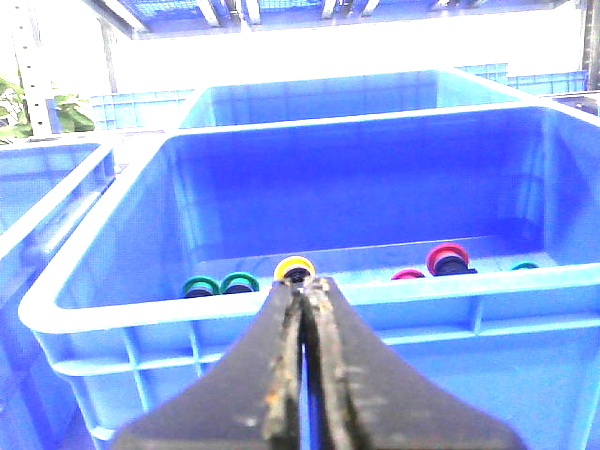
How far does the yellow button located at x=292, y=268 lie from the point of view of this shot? Approximately 42.5cm.
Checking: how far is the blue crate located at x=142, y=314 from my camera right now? Approximately 20.5cm.
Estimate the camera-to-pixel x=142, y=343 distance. Approximately 21.1cm.
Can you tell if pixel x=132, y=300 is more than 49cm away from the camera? Nope.
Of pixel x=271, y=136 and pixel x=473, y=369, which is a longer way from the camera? Pixel x=271, y=136.
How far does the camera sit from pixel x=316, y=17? Approximately 203.0cm.
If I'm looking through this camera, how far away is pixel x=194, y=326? Approximately 20.7cm.
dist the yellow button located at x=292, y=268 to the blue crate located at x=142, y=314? Approximately 22.9cm.
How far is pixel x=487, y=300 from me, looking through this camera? Approximately 21.2cm.
